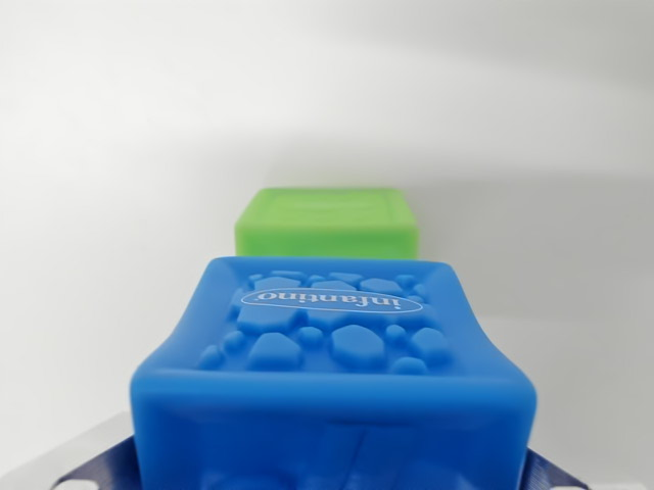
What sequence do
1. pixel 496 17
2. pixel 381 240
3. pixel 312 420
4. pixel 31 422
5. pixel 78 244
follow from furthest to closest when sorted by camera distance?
pixel 31 422 > pixel 78 244 > pixel 496 17 > pixel 381 240 > pixel 312 420

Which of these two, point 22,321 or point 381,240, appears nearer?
point 381,240

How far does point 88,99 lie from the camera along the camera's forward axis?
188 millimetres

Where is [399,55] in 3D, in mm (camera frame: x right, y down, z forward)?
(23, -67, 183)

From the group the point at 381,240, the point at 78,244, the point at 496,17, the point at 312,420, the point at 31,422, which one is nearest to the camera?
the point at 312,420

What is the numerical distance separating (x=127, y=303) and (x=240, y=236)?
0.286 ft

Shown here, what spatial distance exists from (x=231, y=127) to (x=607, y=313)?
165mm

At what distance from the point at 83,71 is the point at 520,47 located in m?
0.155

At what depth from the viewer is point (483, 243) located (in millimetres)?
202

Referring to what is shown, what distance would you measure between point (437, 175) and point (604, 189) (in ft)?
0.206

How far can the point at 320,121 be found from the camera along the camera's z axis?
190mm

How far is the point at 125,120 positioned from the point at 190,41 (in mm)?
38

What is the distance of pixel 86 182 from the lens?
0.645ft

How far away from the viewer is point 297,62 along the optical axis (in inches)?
7.25

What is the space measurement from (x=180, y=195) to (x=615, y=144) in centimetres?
16.3

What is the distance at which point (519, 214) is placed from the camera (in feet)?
0.652

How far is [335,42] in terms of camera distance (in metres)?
0.182

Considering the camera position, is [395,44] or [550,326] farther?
[550,326]

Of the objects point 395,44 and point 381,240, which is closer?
point 381,240

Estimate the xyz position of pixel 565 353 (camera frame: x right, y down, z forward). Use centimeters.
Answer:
(9.5, 4.4, 21.5)

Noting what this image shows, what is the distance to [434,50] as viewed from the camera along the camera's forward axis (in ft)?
0.599

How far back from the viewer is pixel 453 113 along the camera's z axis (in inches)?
7.42

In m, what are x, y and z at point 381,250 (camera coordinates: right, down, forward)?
(0.014, 0.001, 0.150)
